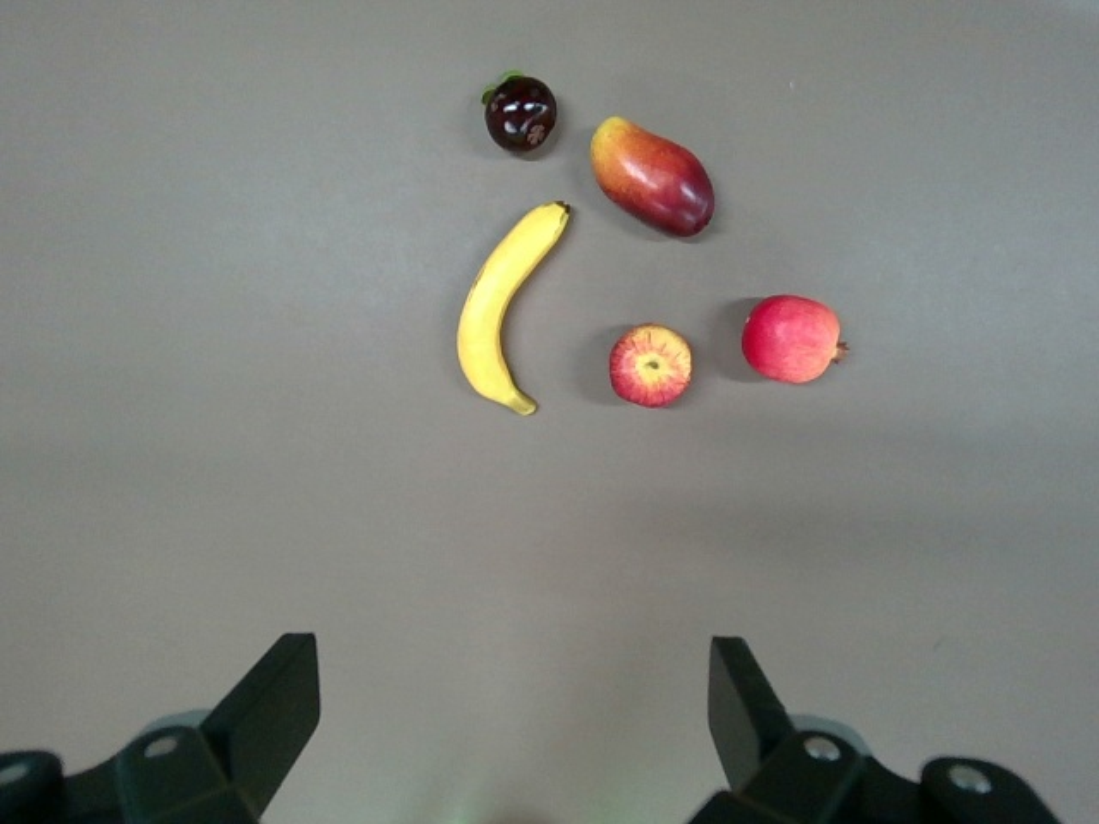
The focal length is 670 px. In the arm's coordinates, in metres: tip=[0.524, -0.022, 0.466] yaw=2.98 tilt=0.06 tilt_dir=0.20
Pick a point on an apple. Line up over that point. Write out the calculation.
Apple: at (649, 356)
Where the gripper would land: (574, 429)
Offset right in the image ≈ 0.067 m
Offset up in the image ≈ 0.069 m
Image right, in the arm's axes = (cos(yaw), sin(yaw)) = (cos(2.98), sin(2.98)) = (-0.987, 0.161)
Image up, in the arm's axes = (-sin(yaw), cos(yaw)) = (-0.161, -0.987)
Move = offset right × image right + offset up × image up = 0.067 × (-0.987, 0.161) + 0.069 × (-0.161, -0.987) = (-0.077, -0.057) m
Goal = tip + move = (0.524, -0.022) + (-0.077, -0.057) = (0.447, -0.079) m
Length of the move = √((-0.077)² + (-0.057)²) = 0.096 m
Lined up already (within 0.02 m)? 0.096 ≥ 0.02, so no
